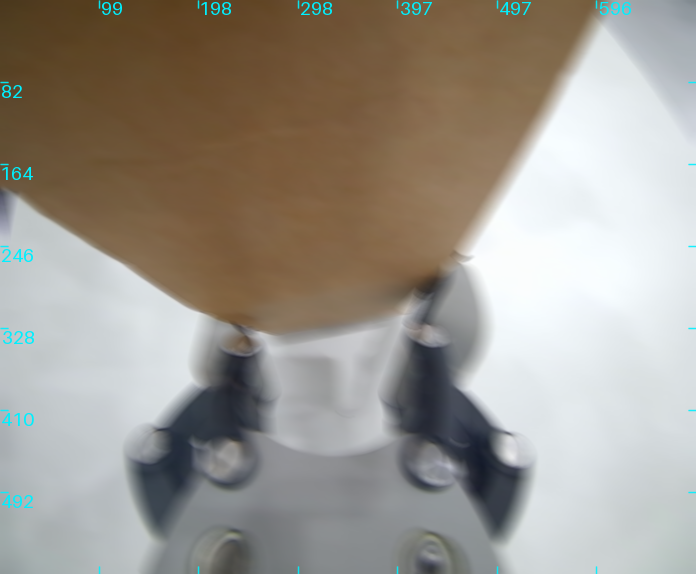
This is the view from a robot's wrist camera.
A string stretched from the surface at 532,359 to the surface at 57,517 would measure 299 mm.
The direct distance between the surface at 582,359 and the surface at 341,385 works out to 157 mm.
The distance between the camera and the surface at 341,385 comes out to 163 mm.
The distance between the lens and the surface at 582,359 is 174 mm.
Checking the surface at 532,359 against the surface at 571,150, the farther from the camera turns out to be the surface at 571,150.
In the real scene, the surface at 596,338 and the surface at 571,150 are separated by 149 mm, point to point.
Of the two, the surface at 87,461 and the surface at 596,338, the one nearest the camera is the surface at 87,461.
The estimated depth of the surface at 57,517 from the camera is 135 mm.
